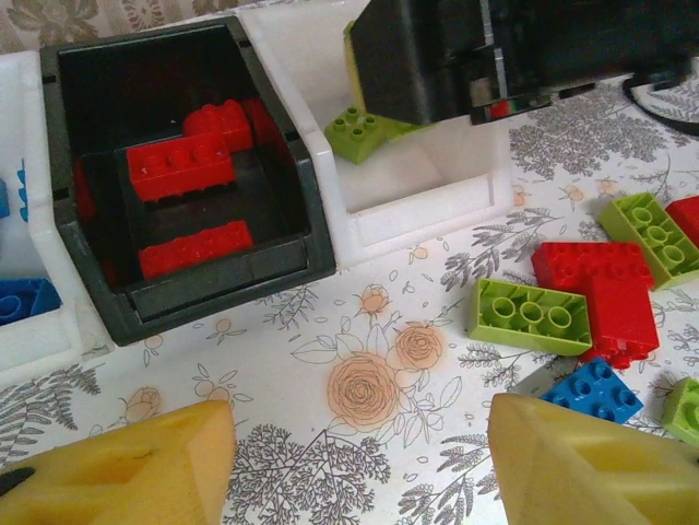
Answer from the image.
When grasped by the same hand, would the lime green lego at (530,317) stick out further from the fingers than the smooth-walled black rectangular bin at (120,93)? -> No
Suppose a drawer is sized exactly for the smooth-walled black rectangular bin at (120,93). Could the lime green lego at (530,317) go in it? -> Yes
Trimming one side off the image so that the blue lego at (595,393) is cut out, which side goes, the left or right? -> Right
